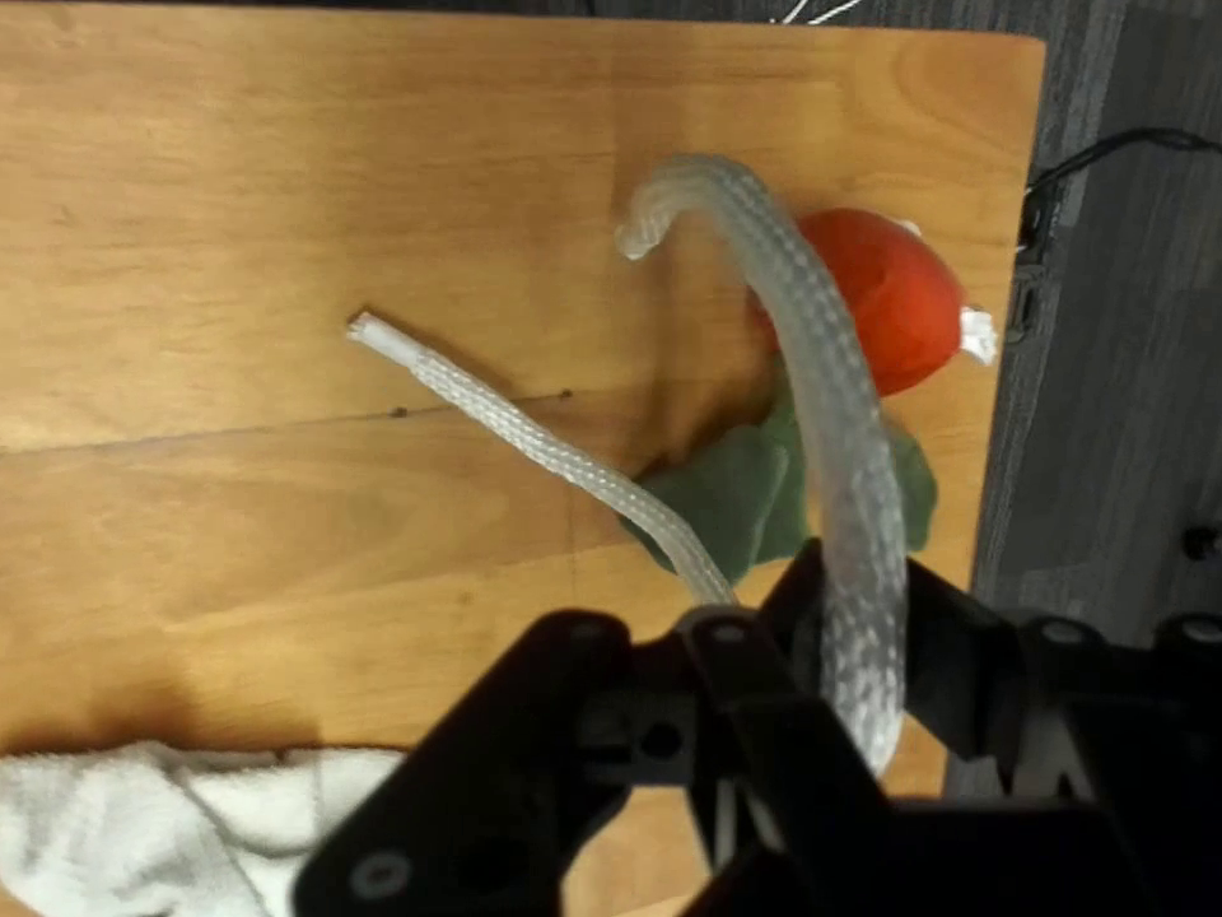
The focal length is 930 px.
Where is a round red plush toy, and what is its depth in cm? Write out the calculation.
Position in the image: (895, 307)
Endpoints: (857, 209), (935, 372)
Size in the image = √((935 − 857)² + (372 − 209)²) = 181 px
Actual size ≈ 7.4 cm
Depth = focal length × actual size ÷ size in the image = 930 × 7.4 ÷ 181 = 38.0 cm
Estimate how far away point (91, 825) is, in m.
0.34
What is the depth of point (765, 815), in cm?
8.9
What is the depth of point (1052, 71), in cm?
162.0
